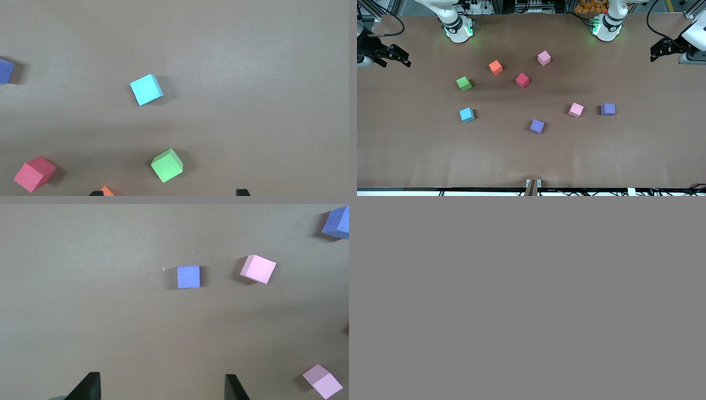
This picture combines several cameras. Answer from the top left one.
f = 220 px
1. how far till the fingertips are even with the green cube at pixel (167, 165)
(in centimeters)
~40.2 cm
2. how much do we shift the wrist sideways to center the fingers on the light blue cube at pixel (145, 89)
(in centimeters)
left by 8.6 cm
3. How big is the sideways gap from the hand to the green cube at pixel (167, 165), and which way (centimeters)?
left by 3.1 cm
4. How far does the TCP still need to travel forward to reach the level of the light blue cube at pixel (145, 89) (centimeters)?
~40.7 cm
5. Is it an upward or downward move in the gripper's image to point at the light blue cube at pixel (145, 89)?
up
